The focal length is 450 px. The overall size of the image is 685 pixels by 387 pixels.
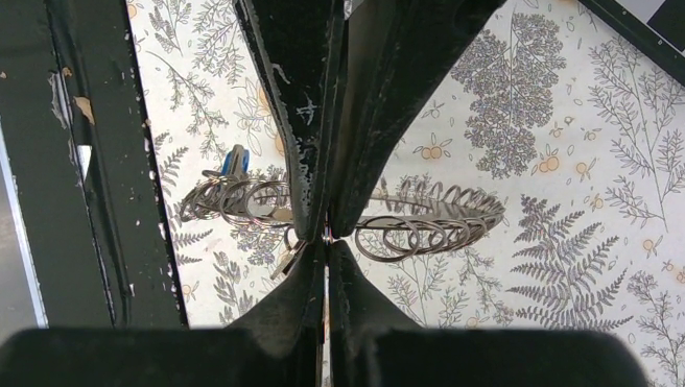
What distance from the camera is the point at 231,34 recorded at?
14.16 inches

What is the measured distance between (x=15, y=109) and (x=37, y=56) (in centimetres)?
4.8

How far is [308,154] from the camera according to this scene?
0.355ft

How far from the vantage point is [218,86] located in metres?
0.36

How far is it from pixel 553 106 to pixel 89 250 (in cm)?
40.6

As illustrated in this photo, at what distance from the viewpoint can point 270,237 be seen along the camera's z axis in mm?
382

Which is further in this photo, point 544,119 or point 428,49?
point 544,119

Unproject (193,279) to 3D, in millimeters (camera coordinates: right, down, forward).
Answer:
(-129, 74, 387)

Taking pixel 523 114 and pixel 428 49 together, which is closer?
pixel 428 49

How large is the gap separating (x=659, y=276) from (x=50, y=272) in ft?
1.71

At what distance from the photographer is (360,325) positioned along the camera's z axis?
0.260 ft

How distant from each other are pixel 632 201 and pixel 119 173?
428 mm

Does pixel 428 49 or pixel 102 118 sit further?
pixel 102 118

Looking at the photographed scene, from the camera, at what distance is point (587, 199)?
1.239 ft

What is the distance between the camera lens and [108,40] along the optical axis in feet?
1.18

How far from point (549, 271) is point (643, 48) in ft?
0.62

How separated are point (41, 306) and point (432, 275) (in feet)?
1.13

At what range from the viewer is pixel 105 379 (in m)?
0.03

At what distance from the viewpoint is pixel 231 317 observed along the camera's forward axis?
1.284 ft

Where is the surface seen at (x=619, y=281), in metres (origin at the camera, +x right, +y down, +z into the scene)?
(0.235, 0.074, 0.387)

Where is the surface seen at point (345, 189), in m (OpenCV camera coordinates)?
(0.001, -0.001, 0.119)
